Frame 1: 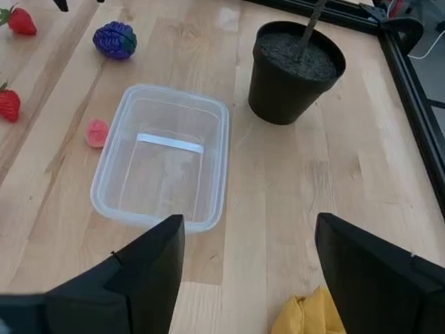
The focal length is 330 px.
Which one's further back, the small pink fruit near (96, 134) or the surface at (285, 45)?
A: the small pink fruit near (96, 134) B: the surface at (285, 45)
B: the surface at (285, 45)
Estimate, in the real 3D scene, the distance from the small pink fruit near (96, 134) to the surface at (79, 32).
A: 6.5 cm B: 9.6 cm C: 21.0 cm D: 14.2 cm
C: 21.0 cm
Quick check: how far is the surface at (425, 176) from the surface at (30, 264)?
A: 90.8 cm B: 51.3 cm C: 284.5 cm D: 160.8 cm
B: 51.3 cm
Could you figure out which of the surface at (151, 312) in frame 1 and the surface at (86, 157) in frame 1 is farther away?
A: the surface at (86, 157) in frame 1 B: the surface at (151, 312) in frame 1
A: the surface at (86, 157) in frame 1
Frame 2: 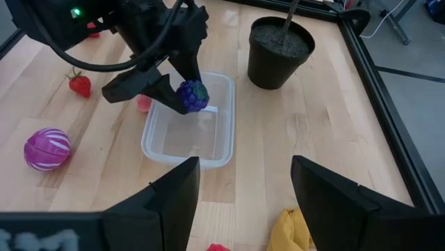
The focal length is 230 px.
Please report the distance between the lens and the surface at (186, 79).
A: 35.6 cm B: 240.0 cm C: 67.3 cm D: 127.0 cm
A: 35.6 cm
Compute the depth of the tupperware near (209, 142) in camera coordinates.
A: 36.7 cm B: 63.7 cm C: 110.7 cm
A: 36.7 cm
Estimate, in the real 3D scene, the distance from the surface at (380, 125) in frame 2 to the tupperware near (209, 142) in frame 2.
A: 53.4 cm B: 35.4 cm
B: 35.4 cm
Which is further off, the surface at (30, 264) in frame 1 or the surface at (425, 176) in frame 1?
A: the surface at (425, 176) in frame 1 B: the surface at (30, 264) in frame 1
A: the surface at (425, 176) in frame 1
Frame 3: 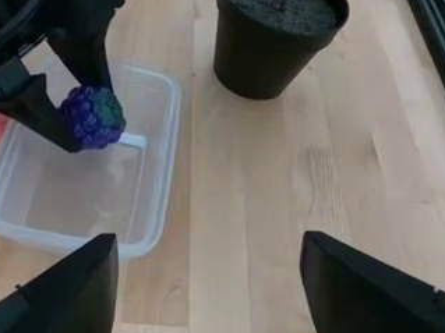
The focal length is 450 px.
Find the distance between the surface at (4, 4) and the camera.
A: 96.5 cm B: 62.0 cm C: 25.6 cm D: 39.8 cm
C: 25.6 cm
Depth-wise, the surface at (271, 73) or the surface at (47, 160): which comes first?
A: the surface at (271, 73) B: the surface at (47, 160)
B: the surface at (47, 160)
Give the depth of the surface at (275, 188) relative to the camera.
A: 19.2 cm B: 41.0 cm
B: 41.0 cm
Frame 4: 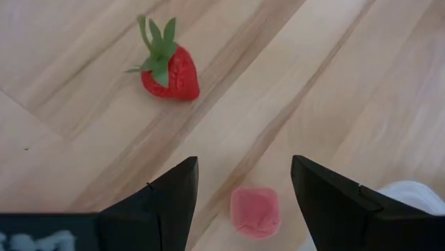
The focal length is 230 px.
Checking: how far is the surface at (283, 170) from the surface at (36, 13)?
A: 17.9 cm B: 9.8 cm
A: 17.9 cm
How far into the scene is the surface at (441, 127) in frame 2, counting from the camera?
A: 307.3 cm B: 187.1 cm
B: 187.1 cm
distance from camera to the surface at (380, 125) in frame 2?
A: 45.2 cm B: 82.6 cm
A: 45.2 cm
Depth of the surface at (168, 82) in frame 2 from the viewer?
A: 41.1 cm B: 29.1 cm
B: 29.1 cm
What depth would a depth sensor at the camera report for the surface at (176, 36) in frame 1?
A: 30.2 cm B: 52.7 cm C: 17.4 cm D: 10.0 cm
B: 52.7 cm
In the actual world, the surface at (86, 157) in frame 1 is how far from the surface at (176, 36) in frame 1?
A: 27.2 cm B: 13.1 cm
A: 27.2 cm
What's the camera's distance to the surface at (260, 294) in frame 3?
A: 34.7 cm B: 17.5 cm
A: 34.7 cm
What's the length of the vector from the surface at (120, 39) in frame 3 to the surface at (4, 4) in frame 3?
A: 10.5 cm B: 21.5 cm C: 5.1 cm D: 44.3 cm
B: 21.5 cm
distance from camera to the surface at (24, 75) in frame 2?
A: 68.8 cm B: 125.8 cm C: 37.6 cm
C: 37.6 cm
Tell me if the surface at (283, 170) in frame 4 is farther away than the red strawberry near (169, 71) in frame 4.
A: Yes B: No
A: Yes
